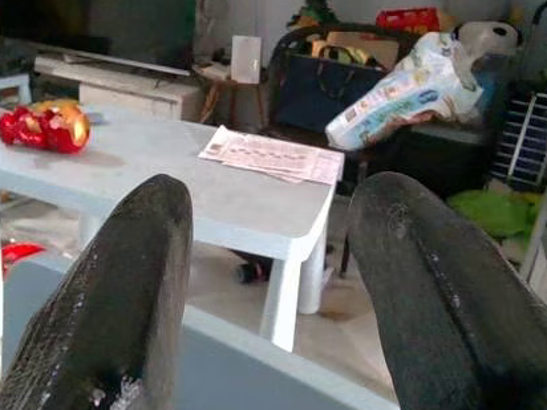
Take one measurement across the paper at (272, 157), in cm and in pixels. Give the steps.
True size ~ 31.1 cm
Endpoints: (207, 143), (341, 173)
Apparent size = sqrt((341 - 207)**2 + (173 - 143)**2) = 137 px
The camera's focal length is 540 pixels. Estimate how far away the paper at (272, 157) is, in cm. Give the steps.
Distance from the camera = focal length * true size / apparent size = 540 * 31.1 / 137 = 122.6 cm
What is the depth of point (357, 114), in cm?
145.5
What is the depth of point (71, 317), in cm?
6.1
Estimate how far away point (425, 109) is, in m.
1.409
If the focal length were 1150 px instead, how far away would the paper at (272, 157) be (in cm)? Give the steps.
Distance from the camera = focal length * true size / apparent size = 1150 * 31.1 / 137 = 261.1 cm
